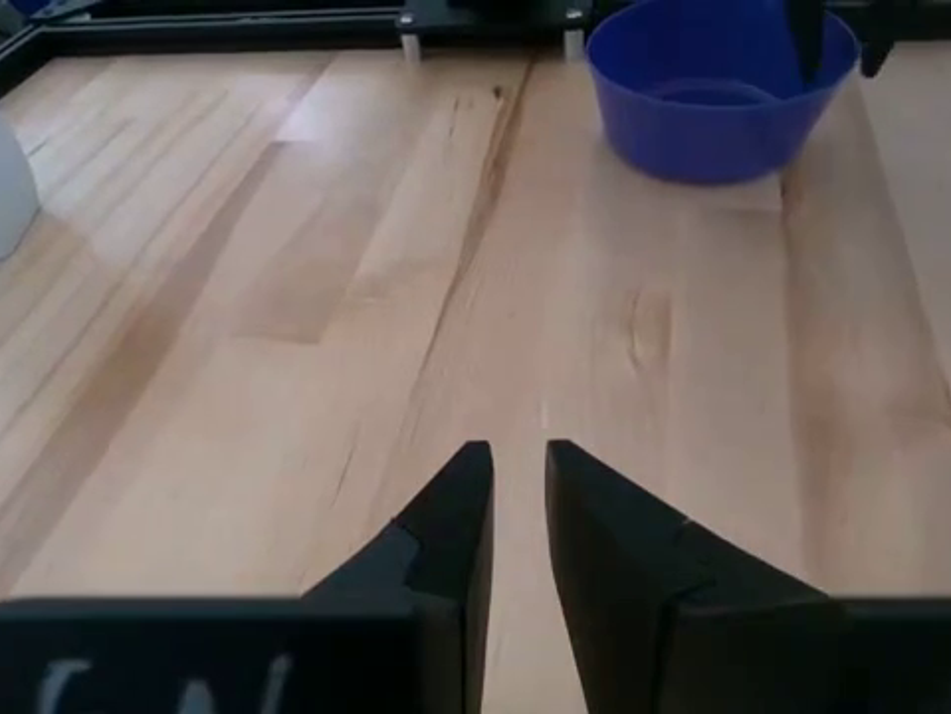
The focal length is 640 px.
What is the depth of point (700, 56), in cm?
34.9
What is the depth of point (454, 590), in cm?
6.1
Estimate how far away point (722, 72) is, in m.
0.350
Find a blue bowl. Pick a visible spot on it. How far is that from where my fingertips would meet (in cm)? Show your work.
Where the fingertips would meet: pixel (522, 475), depth ≈ 11.0 cm
Blue bowl: pixel (710, 110), depth ≈ 27.1 cm
Ahead = object depth - fingertip depth = 27.1 - 11.0 = 16.1 cm
Right of the fingertips ≈ 9.5 cm
Down from the fingertips ≈ -12.6 cm
Straight-line distance = √(ahead² + right² + down²) = √(16.1² + 9.5² + (-12.6)²) = 22.5 cm
